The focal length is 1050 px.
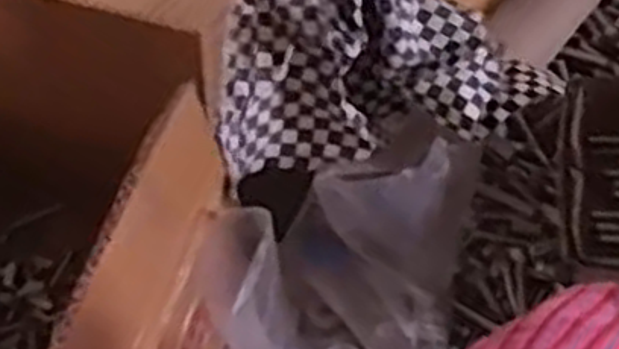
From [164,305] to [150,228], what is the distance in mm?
67

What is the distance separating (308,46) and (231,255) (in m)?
0.14

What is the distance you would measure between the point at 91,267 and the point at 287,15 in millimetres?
210

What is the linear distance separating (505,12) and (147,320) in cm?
36.8

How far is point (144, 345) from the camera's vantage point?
60.0 cm

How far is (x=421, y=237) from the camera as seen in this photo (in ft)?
2.33

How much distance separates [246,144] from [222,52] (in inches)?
2.39

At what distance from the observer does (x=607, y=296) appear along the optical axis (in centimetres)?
40.8

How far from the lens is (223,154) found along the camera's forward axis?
2.172 ft

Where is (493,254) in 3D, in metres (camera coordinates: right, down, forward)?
(0.127, 0.055, 0.717)

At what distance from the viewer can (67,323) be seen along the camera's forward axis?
50.6 cm

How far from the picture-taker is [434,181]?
2.083 feet

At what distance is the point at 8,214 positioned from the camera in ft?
2.70

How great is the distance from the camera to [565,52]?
0.78 m

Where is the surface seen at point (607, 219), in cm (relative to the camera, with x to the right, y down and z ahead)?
(19.8, 3.0, 68.5)

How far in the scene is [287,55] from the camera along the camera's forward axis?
2.134ft

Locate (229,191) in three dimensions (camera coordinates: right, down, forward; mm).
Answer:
(-49, 11, 665)
